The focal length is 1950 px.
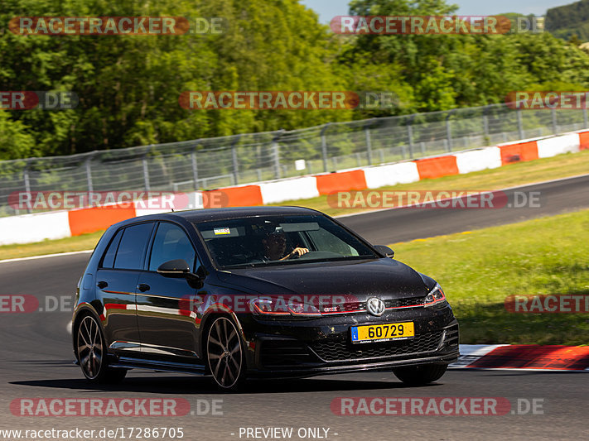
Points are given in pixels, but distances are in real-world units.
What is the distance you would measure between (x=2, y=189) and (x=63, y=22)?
23061 mm

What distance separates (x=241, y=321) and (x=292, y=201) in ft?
138

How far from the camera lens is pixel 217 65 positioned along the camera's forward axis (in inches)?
3107

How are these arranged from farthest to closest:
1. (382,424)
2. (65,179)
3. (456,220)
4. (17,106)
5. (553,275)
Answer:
(17,106)
(65,179)
(456,220)
(553,275)
(382,424)

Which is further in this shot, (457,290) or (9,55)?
(9,55)

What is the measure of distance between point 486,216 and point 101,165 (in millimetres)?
13348

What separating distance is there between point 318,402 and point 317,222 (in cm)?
358

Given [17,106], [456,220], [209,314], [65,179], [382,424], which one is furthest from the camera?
[17,106]

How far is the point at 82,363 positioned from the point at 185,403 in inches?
176

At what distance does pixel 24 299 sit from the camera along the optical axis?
32.3 m

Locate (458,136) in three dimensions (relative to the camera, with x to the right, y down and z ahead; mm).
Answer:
(5588, -2851, 66343)

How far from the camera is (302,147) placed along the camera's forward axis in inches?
2364

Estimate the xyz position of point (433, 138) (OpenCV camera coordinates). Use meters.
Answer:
(4.65, -2.74, 65.03)

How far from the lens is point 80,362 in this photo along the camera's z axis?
61.7 feet

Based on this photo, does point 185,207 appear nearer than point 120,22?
Yes

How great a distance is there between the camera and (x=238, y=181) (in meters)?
57.4

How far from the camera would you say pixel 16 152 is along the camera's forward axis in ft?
225

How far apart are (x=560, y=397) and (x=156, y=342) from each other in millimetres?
4156

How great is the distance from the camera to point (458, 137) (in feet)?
218

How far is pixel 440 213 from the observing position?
46.9 meters

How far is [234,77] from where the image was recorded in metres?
79.1

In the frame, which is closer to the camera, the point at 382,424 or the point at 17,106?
the point at 382,424

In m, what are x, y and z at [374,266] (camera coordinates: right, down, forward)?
(0.64, 0.37, 15.43)
